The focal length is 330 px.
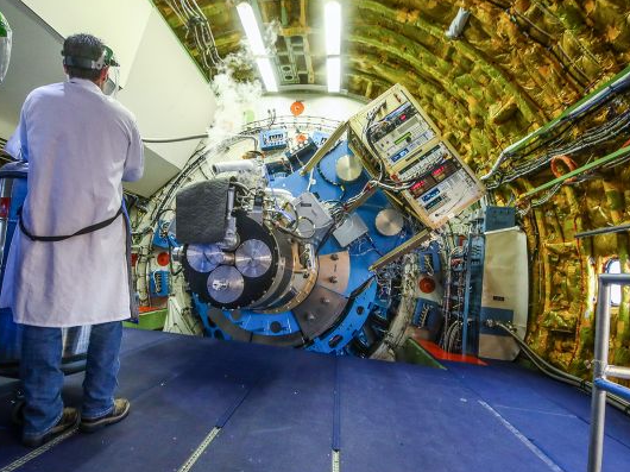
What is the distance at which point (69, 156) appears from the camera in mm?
1691

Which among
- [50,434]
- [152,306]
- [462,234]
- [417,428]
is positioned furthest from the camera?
[462,234]

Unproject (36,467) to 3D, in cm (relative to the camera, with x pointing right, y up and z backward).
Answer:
(-136, -112, -152)

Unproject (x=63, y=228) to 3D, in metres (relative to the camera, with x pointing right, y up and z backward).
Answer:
(-1.34, 0.04, -1.67)

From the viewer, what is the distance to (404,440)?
2.30m

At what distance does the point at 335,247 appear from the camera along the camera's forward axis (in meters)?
4.49

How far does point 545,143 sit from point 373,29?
3468 millimetres

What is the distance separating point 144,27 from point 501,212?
6.25m

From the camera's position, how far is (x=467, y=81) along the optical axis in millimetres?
5778

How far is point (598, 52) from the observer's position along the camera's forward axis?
155 inches

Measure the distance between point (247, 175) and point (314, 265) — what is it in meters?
1.43

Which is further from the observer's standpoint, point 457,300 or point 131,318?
point 457,300

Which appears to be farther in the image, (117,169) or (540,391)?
(540,391)

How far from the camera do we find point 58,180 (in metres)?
1.67

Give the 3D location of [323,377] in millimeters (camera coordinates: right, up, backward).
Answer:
(64, -1409, -3350)

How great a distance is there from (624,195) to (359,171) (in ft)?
9.83

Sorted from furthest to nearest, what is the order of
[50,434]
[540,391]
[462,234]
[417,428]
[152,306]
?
[462,234], [152,306], [540,391], [417,428], [50,434]

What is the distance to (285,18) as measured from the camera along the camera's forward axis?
233 inches

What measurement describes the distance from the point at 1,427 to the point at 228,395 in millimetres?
1414

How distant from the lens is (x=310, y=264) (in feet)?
13.9

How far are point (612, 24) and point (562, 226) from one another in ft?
8.46

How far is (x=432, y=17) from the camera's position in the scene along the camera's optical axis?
541cm

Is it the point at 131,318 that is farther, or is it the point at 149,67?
the point at 149,67
